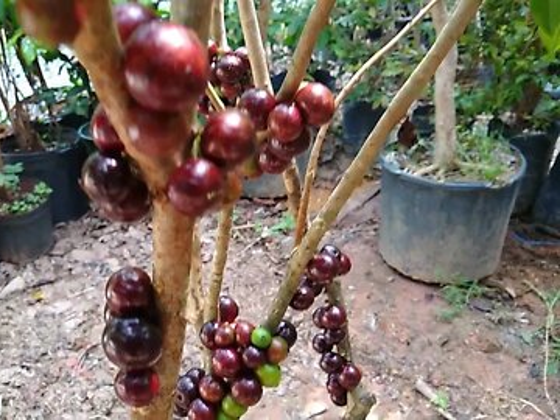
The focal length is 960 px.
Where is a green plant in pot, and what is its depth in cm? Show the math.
Pixel: (19, 217)
Opposite edges: (14, 164), (24, 262)
Apparent span = √((24 − 14)² + (262 − 164)²) = 99 px
True span ≈ 31.9 cm
Distance = focal length × true span ÷ apparent span = 960 × 31.9 ÷ 99 = 309.3 cm
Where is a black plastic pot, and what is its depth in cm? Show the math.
Pixel: (444, 224)
Opposite edges: (381, 223), (507, 226)
Apparent span = √((507 − 381)² + (226 − 223)²) = 126 px
True span ≈ 36.2 cm
Distance = focal length × true span ÷ apparent span = 960 × 36.2 ÷ 126 = 275.8 cm
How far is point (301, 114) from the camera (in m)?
1.447
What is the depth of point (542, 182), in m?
3.158
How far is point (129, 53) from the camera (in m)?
1.203
